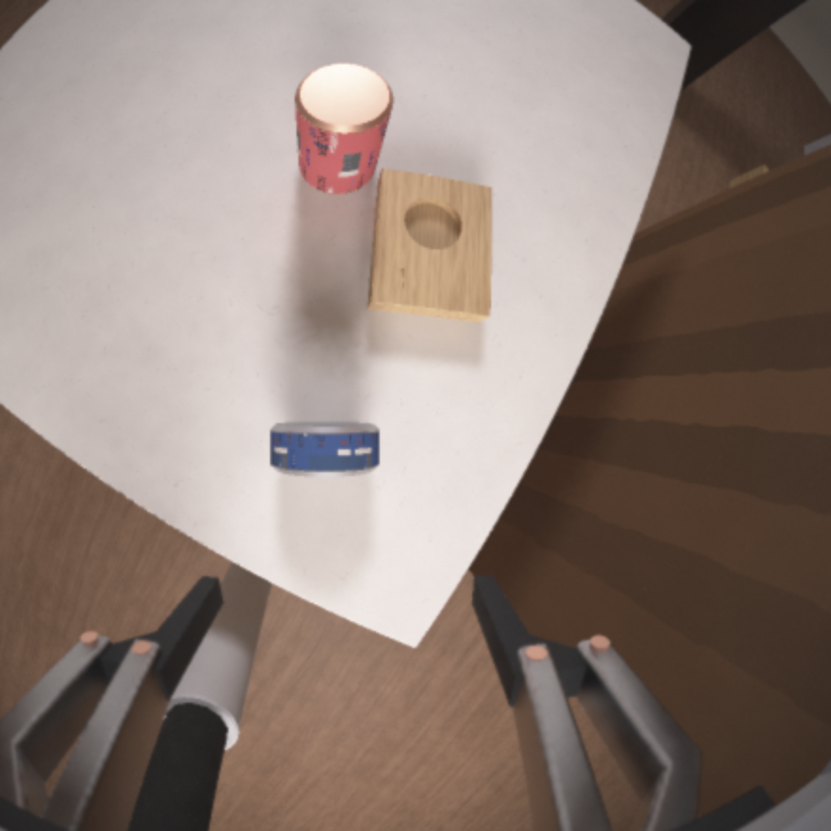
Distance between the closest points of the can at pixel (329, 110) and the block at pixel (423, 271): 7 millimetres
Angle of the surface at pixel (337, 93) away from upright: 90°
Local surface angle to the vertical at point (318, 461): 83°
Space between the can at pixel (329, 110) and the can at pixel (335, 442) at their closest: 211 millimetres
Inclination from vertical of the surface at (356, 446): 59°
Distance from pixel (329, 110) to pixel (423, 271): 154 millimetres
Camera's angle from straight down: 13°
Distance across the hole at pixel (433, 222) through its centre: 52 millimetres
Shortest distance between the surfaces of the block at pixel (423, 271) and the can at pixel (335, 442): 99 millimetres
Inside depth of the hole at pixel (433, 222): 13 millimetres
